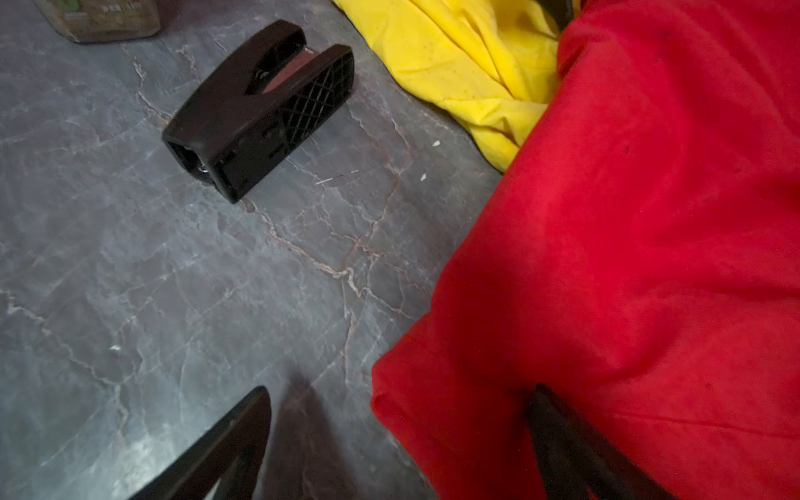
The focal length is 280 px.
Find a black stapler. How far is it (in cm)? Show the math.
Location: (273, 91)
Edges: (187, 171), (315, 52)
Size in the image = √((315 − 187)² + (171 − 52)²) = 175 px
True size ≈ 9.0 cm
Depth = focal length × true size / size in the image = 280 × 9.0 / 175 = 14.4 cm
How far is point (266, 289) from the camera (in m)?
0.12
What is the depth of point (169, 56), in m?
0.17
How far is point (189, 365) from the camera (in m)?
0.11
